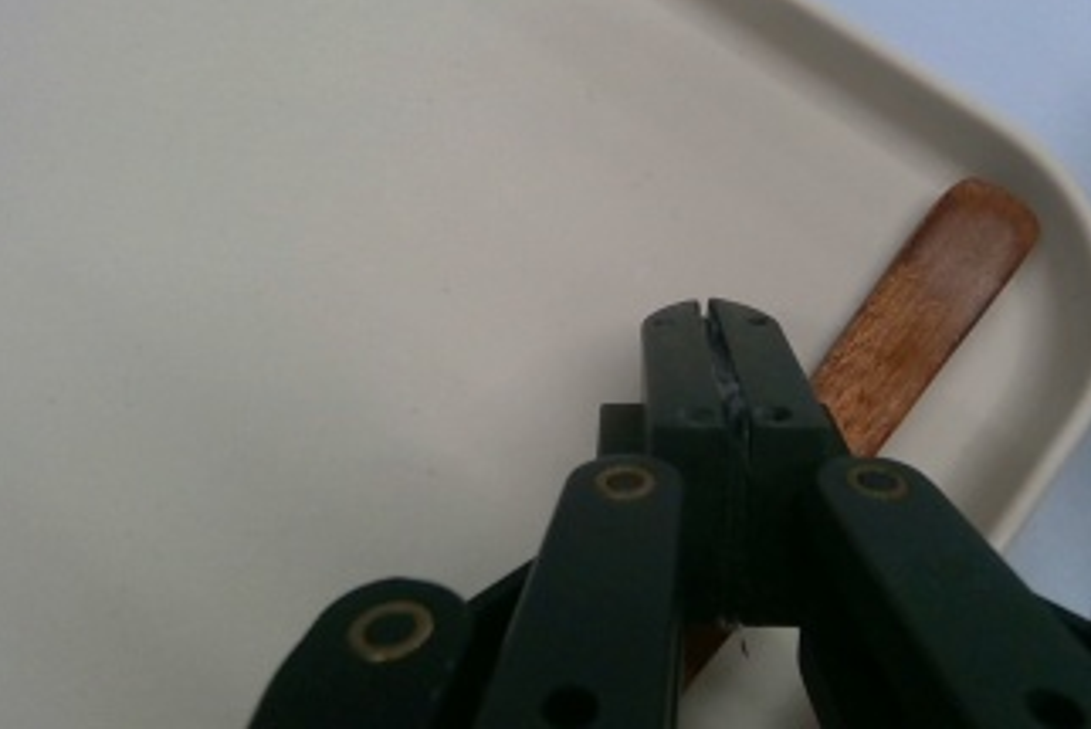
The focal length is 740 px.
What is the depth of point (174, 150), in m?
0.136
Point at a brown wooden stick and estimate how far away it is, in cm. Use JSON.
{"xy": [957, 262], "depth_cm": 11.5}
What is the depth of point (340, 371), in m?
0.121
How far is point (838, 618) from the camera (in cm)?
6.7
